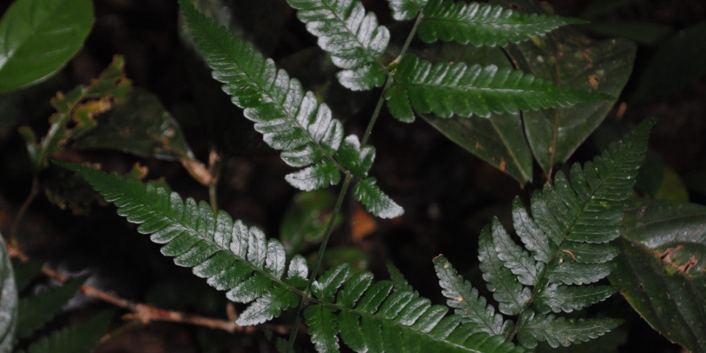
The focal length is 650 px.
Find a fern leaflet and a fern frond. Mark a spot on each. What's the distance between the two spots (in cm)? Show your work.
Fern leaflet: pixel (552, 253), depth: about 29.8 cm
Fern frond: pixel (207, 245), depth: about 28.9 cm
Offset across the image: about 15.7 cm
Depth offset = 29.8 - 28.9 = 0.9 cm
Straight-line distance = sqrt(offset across the image^2 + depth offset^2) = sqrt(15.7^2 + 0.9^2) = 15.7 cm
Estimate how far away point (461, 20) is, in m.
0.312
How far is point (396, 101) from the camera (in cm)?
31.3
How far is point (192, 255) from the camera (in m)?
0.286
